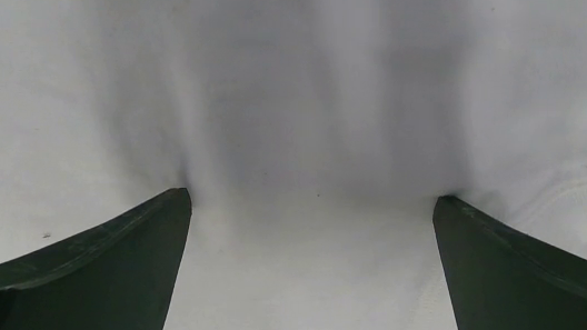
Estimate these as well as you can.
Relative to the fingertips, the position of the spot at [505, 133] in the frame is higher.
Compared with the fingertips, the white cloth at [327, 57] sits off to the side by 0.2 inches right.
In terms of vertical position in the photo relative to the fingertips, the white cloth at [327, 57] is further up.
